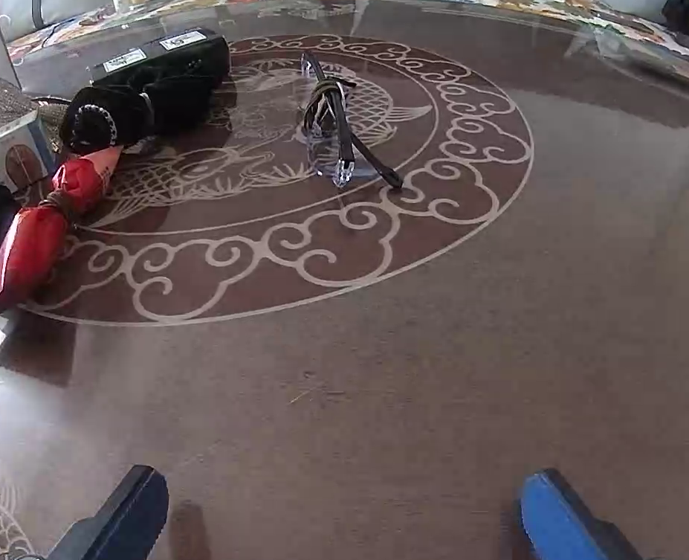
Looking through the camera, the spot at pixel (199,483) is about 11.8 cm away.
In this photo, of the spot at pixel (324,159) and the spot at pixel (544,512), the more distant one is the spot at pixel (324,159).
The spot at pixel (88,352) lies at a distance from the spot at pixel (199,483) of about 7.2 cm.
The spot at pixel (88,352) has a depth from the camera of 15.1 cm.
